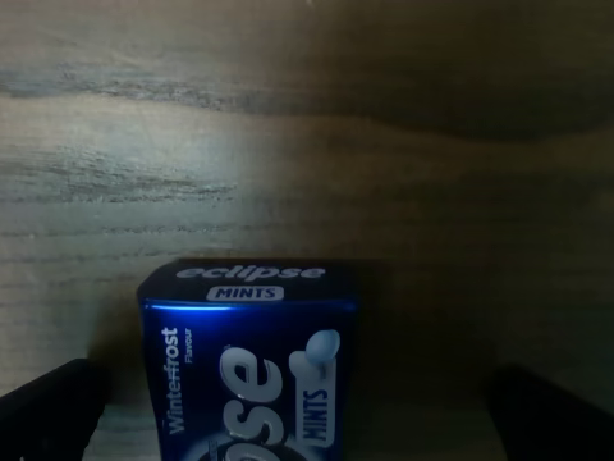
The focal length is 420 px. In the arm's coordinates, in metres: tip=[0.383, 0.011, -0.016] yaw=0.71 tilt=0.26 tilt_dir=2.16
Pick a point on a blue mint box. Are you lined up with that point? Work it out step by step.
Blue mint box: at (252, 365)
Going straight down, the gripper lands at: (300, 363)
Offset right in the picture ≈ -0.009 m
Offset up in the picture ≈ 0.012 m
Picture right, in the arm's axes = (cos(yaw), sin(yaw)) = (cos(0.71), sin(0.71)) = (0.758, 0.652)
Picture up, in the arm's axes = (-sin(yaw), cos(yaw)) = (-0.652, 0.758)
Move = offset right × picture right + offset up × picture up = -0.009 × (0.758, 0.652) + 0.012 × (-0.652, 0.758) = (-0.015, 0.003) m
Goal = tip + move = (0.383, 0.011) + (-0.015, 0.003) = (0.368, 0.014) m
Length of the move = √((-0.015)² + 0.003²) = 0.015 m
Lined up (within 0.02 m)? 0.015 < 0.02, so yes
